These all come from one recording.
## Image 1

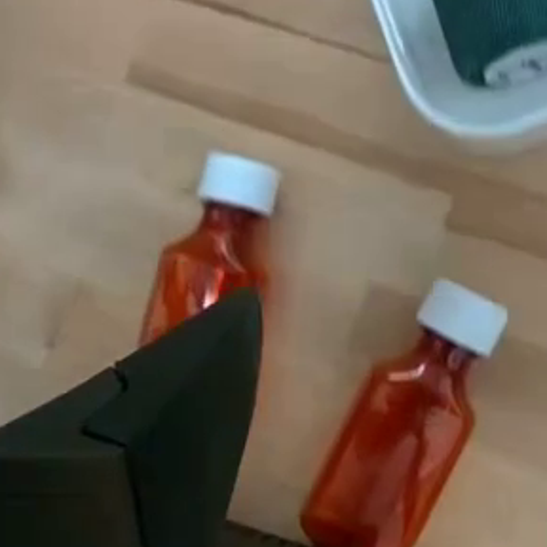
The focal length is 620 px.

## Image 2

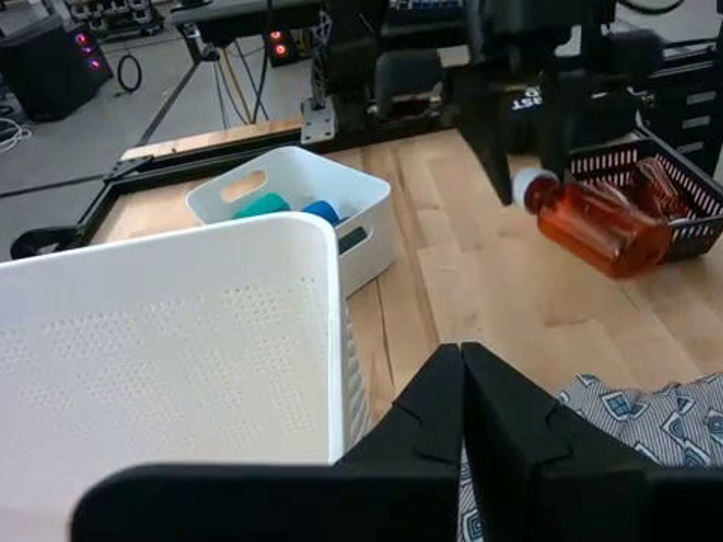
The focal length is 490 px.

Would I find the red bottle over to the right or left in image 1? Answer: Right
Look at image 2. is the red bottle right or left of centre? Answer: Right
